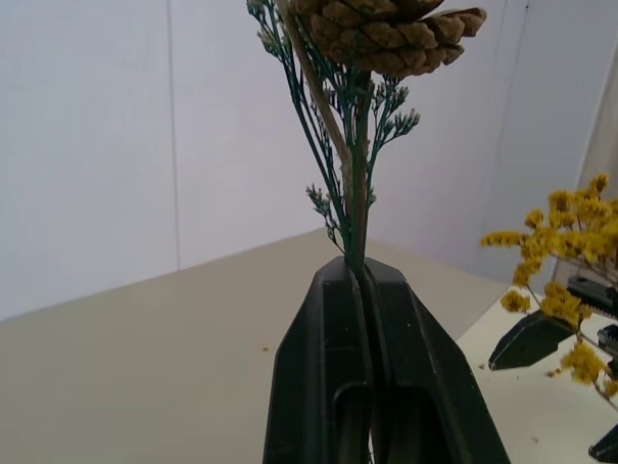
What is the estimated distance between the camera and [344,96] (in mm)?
85

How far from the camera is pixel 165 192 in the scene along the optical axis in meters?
0.583

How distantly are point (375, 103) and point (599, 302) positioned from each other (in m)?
0.223

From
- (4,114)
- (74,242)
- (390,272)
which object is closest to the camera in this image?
(390,272)

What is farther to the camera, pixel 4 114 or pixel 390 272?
pixel 4 114

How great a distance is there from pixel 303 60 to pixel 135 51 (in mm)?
502

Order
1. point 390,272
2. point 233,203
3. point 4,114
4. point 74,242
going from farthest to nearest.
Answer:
point 233,203, point 74,242, point 4,114, point 390,272

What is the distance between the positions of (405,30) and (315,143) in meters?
0.031

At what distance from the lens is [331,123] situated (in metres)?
0.087

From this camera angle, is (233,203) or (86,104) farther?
(233,203)

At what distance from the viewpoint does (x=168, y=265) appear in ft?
2.031

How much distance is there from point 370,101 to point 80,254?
1.746 ft

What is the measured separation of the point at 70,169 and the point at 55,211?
0.053 metres

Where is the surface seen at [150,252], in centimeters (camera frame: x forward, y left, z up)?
(59.0, 23.1, -3.1)

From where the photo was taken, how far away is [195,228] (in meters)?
0.637

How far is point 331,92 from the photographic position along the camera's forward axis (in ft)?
0.288

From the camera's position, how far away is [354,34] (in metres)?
0.079

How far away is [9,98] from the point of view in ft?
1.376

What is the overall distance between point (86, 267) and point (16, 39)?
269 mm

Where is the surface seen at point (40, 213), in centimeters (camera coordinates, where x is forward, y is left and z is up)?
(46.9, 31.4, 2.2)

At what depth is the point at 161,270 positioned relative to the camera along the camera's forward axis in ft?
2.013

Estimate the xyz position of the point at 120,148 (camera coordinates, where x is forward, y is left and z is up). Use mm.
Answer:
(518, 242, 107)

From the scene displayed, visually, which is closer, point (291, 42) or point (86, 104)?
point (291, 42)
